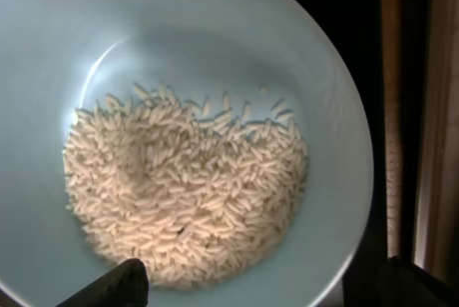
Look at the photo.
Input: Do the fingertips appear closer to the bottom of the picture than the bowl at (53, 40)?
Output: yes
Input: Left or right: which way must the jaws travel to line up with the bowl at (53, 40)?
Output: left
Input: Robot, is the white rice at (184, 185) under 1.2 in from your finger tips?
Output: no
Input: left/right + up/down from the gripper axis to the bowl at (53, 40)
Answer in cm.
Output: left by 6.5; up by 6.2
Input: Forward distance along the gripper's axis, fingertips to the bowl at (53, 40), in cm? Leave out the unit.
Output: 3.5
